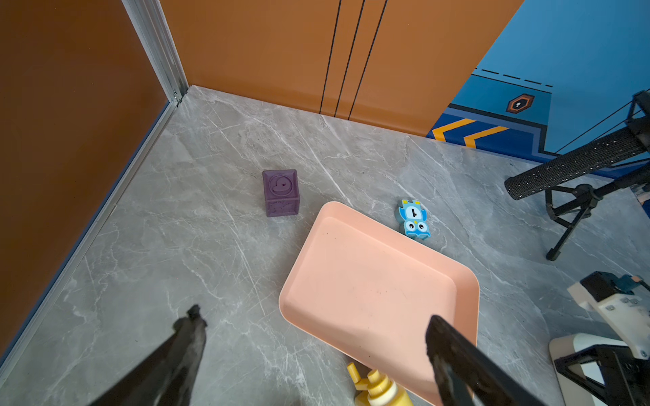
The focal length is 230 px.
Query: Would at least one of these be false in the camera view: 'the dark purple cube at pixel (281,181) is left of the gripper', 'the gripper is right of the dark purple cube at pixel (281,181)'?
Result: no
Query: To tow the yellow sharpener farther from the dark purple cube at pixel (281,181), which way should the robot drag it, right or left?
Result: right
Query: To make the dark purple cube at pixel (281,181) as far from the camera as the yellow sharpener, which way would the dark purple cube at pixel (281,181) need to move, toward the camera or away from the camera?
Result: toward the camera
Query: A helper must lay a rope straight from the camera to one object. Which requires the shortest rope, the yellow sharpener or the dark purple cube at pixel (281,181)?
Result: the yellow sharpener
